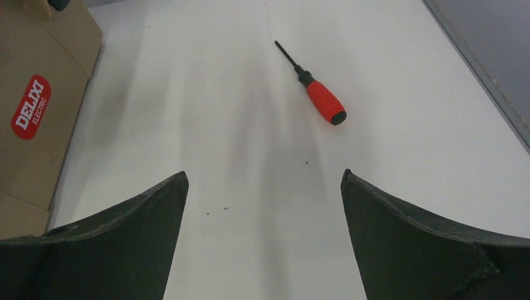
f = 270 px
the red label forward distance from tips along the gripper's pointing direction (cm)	10.2
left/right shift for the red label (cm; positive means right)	-23.2
